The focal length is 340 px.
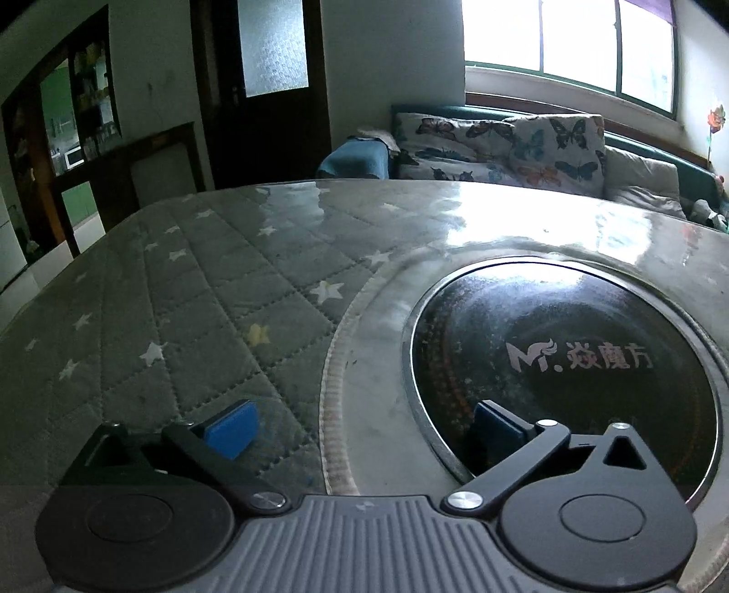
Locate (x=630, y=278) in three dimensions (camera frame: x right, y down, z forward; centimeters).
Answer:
(25.7, -4.4, 25.6)

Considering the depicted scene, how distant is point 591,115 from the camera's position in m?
1.266

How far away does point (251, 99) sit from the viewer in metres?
1.895

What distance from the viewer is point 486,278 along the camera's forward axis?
261 millimetres

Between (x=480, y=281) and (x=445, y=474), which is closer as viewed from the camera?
(x=445, y=474)

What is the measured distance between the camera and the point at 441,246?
30.1 centimetres

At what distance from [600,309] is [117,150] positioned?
2.154m

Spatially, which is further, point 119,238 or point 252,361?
point 119,238

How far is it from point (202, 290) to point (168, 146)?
2.073 metres

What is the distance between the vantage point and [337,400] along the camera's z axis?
6.92 inches

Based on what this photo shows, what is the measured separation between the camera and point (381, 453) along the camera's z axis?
15.2 cm

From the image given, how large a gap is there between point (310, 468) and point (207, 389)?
0.268 feet

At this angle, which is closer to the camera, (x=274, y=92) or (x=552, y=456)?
(x=552, y=456)

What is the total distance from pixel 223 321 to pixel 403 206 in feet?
0.823

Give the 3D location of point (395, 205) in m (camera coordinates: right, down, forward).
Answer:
(0.034, -0.140, 0.387)

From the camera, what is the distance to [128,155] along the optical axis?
1.374m

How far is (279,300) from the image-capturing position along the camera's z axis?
247mm

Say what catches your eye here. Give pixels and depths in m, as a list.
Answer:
- table (205, 297): 0.257 m
- black round plate (560, 365): 0.186 m
- dark door (264, 91): 1.982 m
